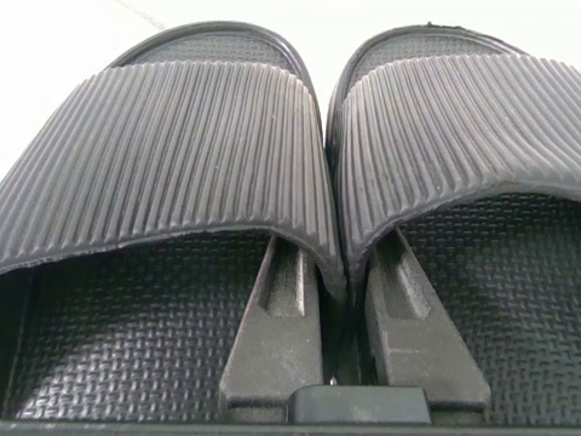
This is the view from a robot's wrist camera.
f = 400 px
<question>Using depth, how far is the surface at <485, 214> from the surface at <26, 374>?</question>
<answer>115 millimetres</answer>
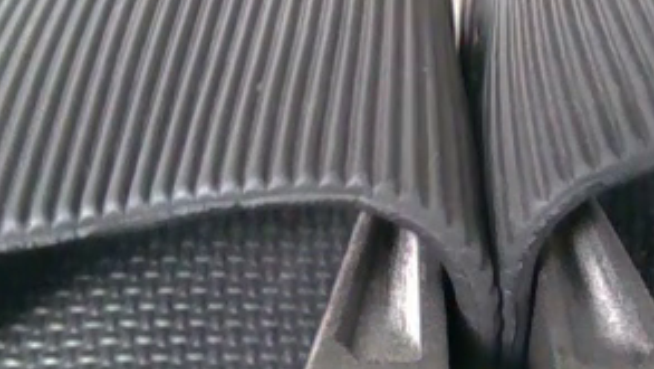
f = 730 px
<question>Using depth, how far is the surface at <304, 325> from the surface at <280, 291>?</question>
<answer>6 millimetres</answer>
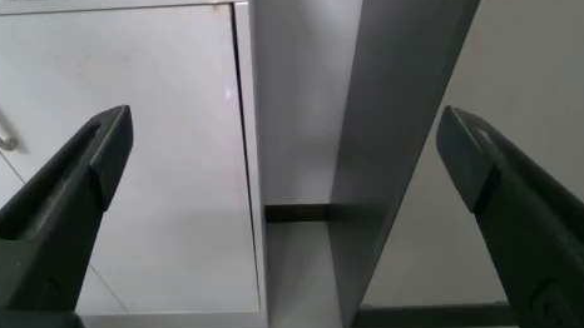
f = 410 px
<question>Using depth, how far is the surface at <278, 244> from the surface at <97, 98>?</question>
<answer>735 millimetres</answer>
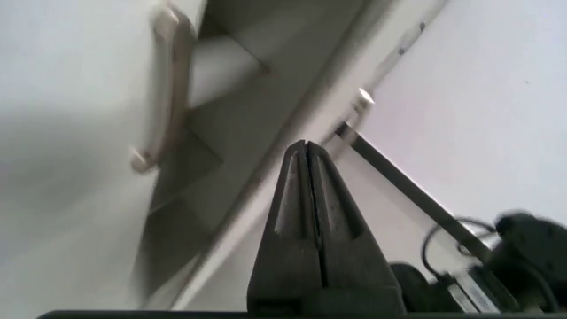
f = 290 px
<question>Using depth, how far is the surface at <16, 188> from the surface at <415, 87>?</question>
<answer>1385 millimetres</answer>
